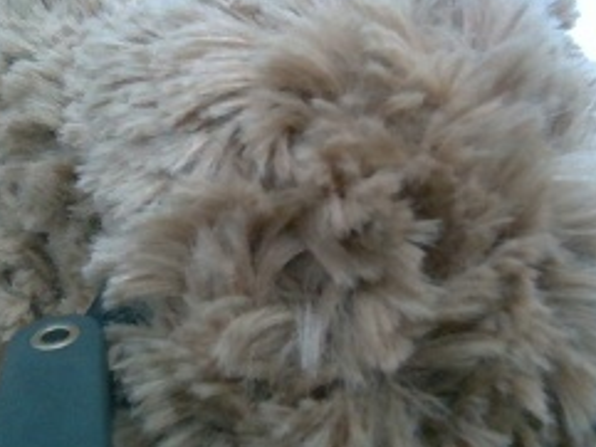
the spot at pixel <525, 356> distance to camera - 6.4 centimeters
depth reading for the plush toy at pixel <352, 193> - 6.8 centimeters
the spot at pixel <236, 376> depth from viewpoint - 6.7 centimeters
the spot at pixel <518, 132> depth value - 7.1 centimeters
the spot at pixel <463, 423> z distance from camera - 6.5 centimeters
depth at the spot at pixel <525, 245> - 6.7 centimeters
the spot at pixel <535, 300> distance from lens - 6.6 centimeters
